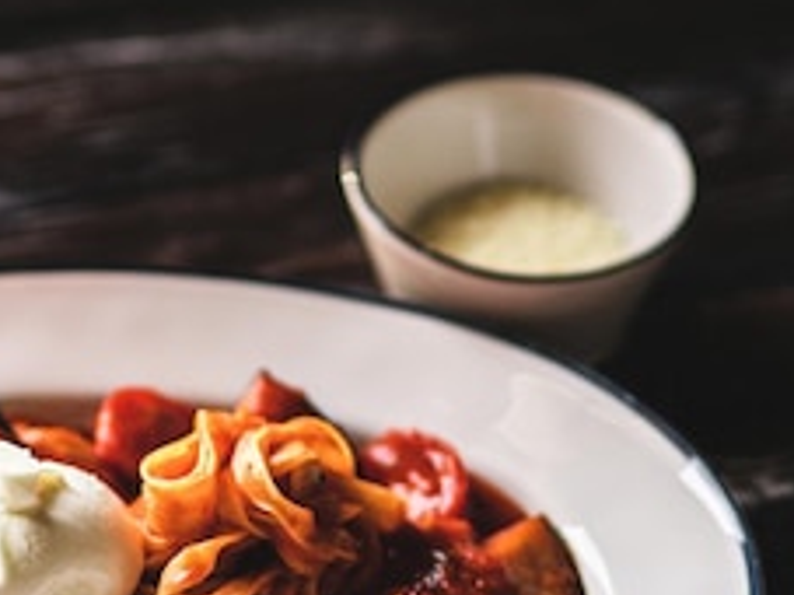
Q: I'm about to grab the small white bowl at (547, 215). How wide is it? Round it.
A: 9 centimetres
